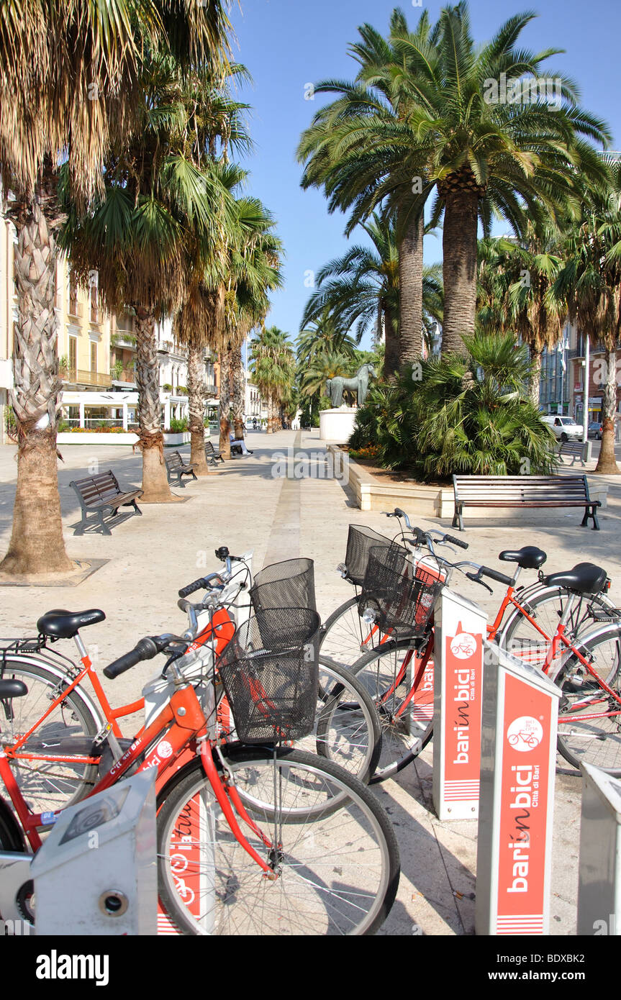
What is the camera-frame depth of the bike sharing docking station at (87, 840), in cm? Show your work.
Opposite edges: (153, 767), (152, 934)
Real size across the view ≈ 38.0 cm
Size in pixels = √((153 − 152)² + (934 − 767)²) = 167 px
Focal length ≈ 710 px
Distance from the camera = focal length × real size ÷ size in pixels = 710 × 38.0 ÷ 167 = 161.6 cm
